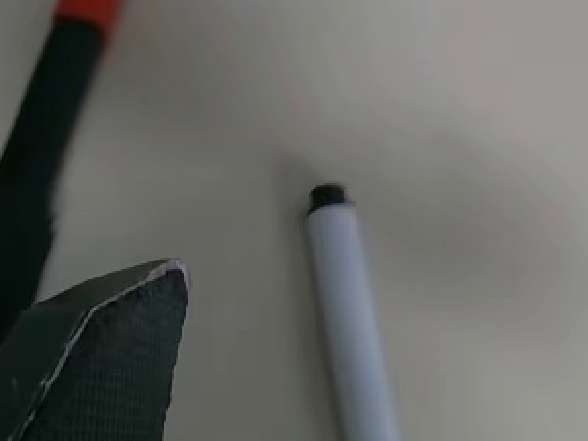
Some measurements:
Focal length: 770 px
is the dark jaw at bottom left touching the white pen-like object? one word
No
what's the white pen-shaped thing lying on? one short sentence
It's lying on a plain, pale surface.
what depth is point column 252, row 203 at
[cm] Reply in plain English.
Point column 252, row 203 sits about 14.6 centimetres away.
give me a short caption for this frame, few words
White marker near dark gripper finger
